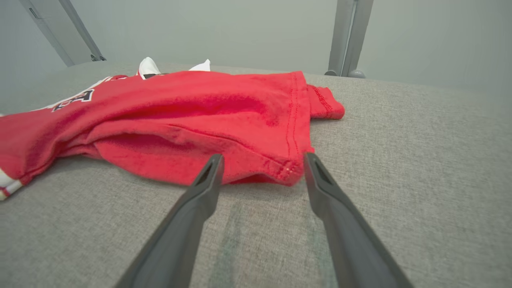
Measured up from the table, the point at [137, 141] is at 3 centimetres.
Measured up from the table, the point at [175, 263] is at 6 centimetres.
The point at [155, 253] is 7 centimetres above the table.
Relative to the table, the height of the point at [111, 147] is 3 centimetres.
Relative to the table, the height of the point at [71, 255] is 0 centimetres.
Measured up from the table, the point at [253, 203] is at 0 centimetres.
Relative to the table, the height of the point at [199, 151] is 3 centimetres.
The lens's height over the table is 13 centimetres.
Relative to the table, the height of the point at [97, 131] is 4 centimetres.
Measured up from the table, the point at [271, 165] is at 3 centimetres.
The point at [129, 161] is 2 centimetres above the table.
